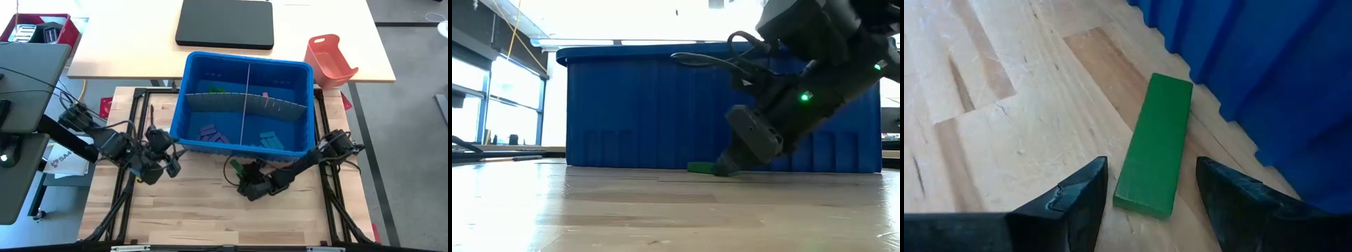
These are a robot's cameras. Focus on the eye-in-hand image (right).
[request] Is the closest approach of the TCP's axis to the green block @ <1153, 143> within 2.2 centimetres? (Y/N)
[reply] Y
